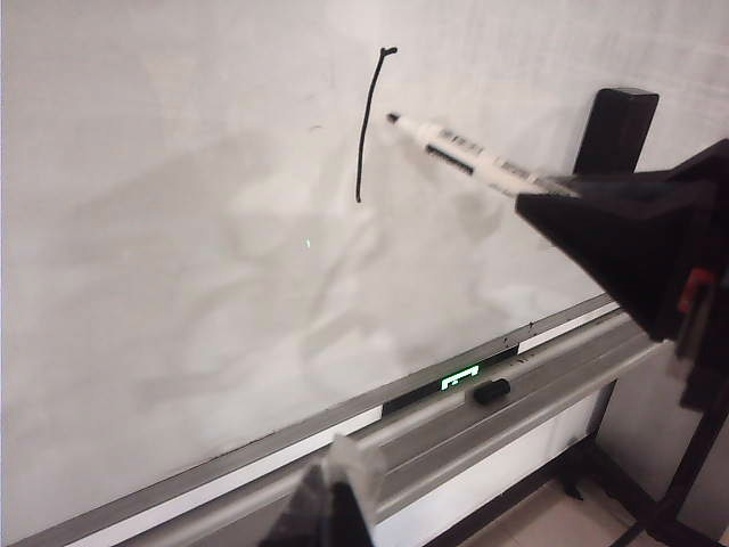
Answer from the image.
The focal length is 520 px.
Find the grey metal whiteboard tray. Give the pixel, then the depth in centimetres. Not visible? Then just say 'skip'.
column 547, row 370, 51.3 cm
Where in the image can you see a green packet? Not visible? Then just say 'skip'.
skip
At which pixel can you see a black cap, and how far away, in centimetres? Not visible? Then just say 'skip'.
column 491, row 391, 46.6 cm
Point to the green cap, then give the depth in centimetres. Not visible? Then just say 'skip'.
skip
